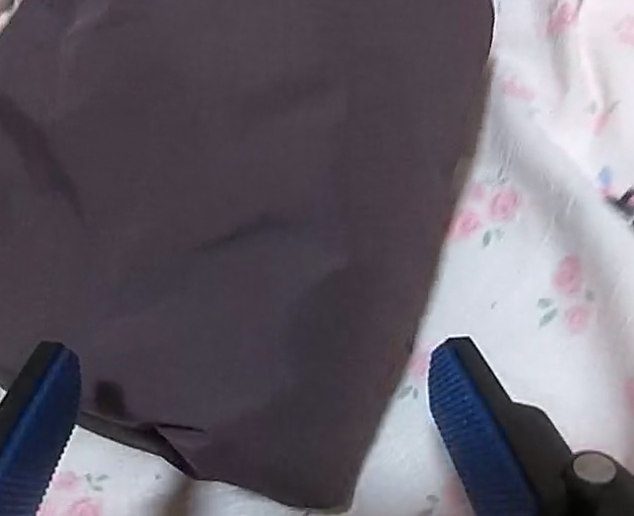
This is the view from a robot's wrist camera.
### Who's closer to the camera, the point at x=549, y=449 or the point at x=145, y=501?
point at x=549, y=449

### Can you tell how far the point at x=124, y=467 is from the camera? Report lengths in millimeters.
145

### what depth is the point at x=360, y=310 at
Report lengths in millimeters.
143

### What's the camera's distance to the point at x=504, y=54? Report lengths in millimeters.
200

### Determine whether the point at x=456, y=370 or the point at x=565, y=215 is closer to the camera.
point at x=456, y=370

